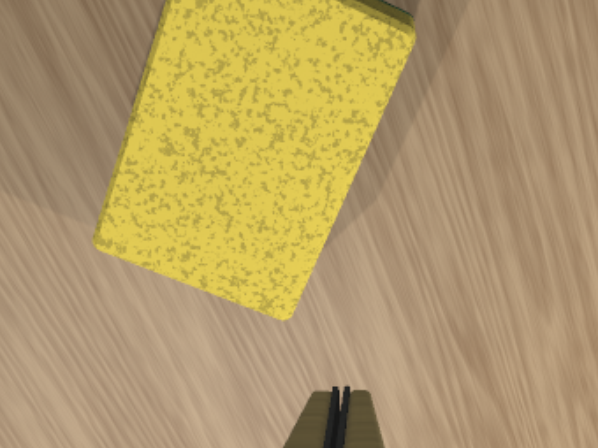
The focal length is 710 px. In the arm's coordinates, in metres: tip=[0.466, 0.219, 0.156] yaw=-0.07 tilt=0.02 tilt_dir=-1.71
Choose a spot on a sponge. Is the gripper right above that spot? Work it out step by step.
Sponge: at (250, 120)
Going straight down, the gripper lands at: (377, 146)
Error right in the picture ≈ -0.034 m
Error up in the picture ≈ 0.020 m
Picture right, in the arm's axes = (cos(yaw), sin(yaw)) = (cos(-0.07), sin(-0.07)) = (0.998, -0.070)
Picture up, in the arm's axes = (-sin(yaw), cos(yaw)) = (0.070, 0.998)
Move = error right × picture right + error up × picture up = -0.034 × (0.998, -0.070) + 0.020 × (0.070, 0.998) = (-0.033, 0.022) m
Target = tip + move = (0.466, 0.219) + (-0.033, 0.022) = (0.433, 0.241) m
Distance to move = √((-0.033)² + 0.022²) = 0.040 m
Lined up (within 0.02 m)? 0.040 ≥ 0.02, so no
